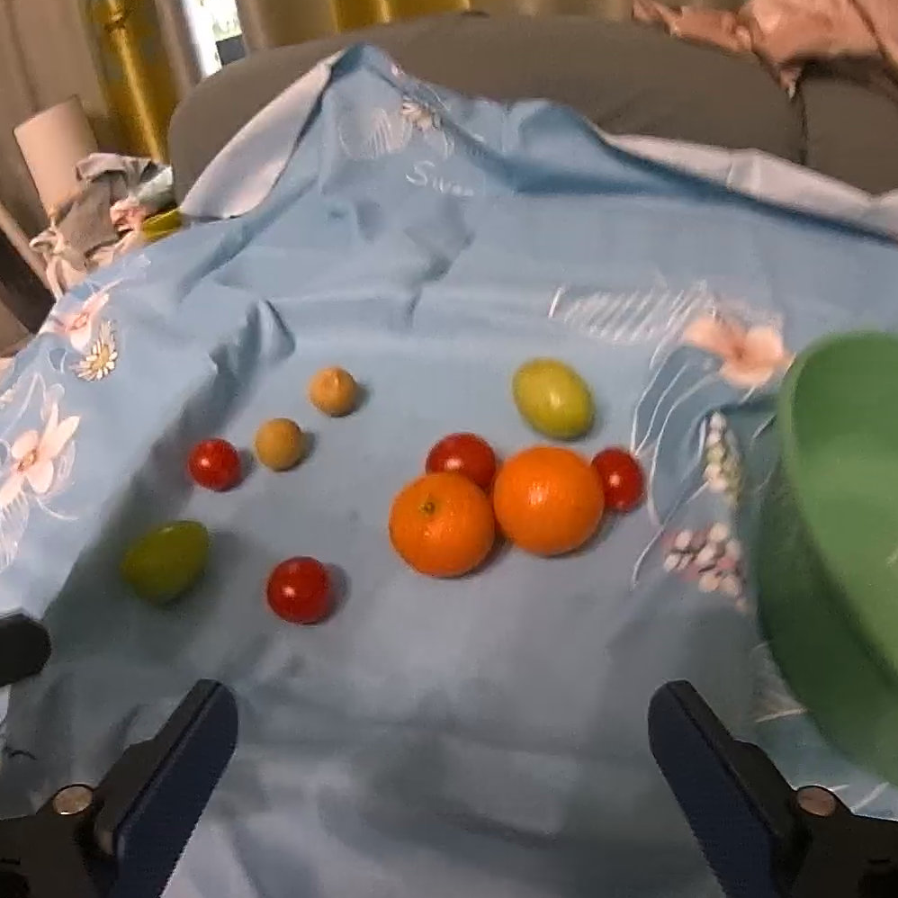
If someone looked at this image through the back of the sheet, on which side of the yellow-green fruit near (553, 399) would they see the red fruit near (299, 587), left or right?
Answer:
right
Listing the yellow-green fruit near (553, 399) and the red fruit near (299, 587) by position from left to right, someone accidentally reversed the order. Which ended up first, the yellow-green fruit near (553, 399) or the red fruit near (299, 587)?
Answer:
the yellow-green fruit
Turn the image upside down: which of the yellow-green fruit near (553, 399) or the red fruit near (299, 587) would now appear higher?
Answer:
the red fruit
